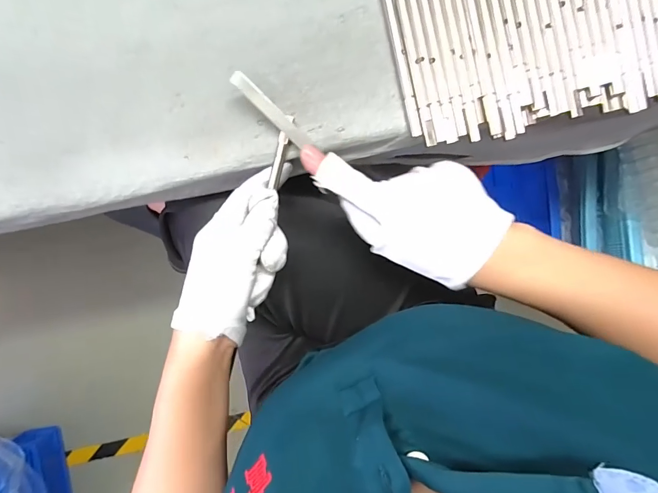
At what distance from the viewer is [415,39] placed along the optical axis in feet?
0.91

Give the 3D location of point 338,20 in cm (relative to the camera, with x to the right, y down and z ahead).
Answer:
(0.5, -16.5, 27.6)

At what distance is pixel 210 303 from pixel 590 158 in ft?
2.19

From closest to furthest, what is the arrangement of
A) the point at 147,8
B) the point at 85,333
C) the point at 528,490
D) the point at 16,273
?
the point at 528,490 → the point at 147,8 → the point at 16,273 → the point at 85,333

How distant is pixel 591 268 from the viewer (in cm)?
27.5

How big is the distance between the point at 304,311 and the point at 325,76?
0.21 meters

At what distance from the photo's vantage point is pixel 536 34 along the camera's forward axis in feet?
0.91

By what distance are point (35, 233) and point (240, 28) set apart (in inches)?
50.63

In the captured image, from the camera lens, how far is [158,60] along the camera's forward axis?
267 mm

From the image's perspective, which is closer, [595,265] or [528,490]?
[528,490]

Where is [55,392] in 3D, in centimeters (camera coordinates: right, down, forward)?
(-98.1, 52.2, 126.0)

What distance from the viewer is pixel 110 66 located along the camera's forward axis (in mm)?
266

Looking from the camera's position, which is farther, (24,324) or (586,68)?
(24,324)

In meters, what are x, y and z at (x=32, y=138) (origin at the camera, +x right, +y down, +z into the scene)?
(-0.222, -0.081, 0.261)

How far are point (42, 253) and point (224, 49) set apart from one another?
130.7 centimetres

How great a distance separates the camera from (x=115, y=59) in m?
0.27

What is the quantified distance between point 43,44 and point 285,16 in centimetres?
18.1

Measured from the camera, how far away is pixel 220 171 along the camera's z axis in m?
0.27

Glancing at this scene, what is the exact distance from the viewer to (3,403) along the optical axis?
1125 mm

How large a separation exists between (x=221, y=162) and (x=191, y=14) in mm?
109

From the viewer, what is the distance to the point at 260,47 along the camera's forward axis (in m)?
0.27

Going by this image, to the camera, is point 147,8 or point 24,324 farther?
point 24,324

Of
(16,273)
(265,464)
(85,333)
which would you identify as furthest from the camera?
(85,333)
